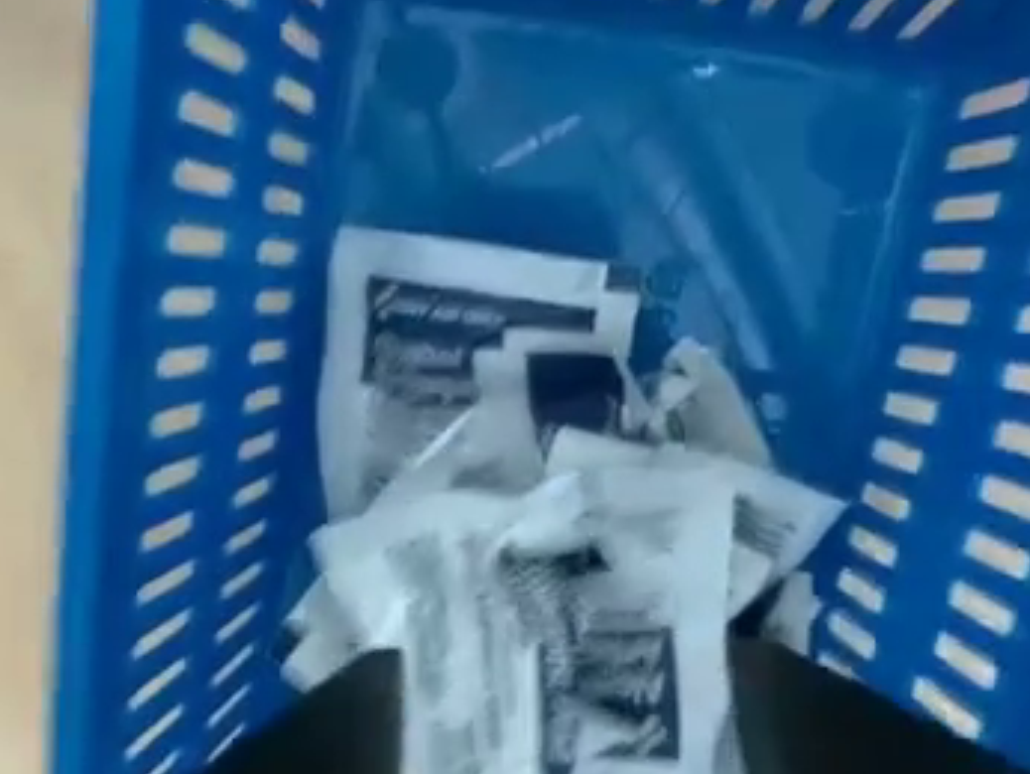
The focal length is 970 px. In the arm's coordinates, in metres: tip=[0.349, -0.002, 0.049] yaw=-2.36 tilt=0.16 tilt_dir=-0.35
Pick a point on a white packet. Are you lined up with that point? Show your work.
White packet: pixel (406, 555)
Where the gripper would land: (563, 646)
Offset right in the image ≈ -0.019 m
Offset up in the image ≈ 0.012 m
Image right, in the arm's axes = (cos(yaw), sin(yaw)) = (cos(-2.36), sin(-2.36)) = (-0.710, -0.704)
Image up, in the arm's axes = (-sin(yaw), cos(yaw)) = (0.704, -0.710)
Move = offset right × image right + offset up × image up = -0.019 × (-0.710, -0.704) + 0.012 × (0.704, -0.710) = (0.022, 0.005) m
New position = tip + move = (0.349, -0.002) + (0.022, 0.005) = (0.371, 0.003) m
Distance to move = √(0.022² + 0.005²) = 0.023 m
Lined up (within 0.02 m)? 0.023 ≥ 0.02, so no
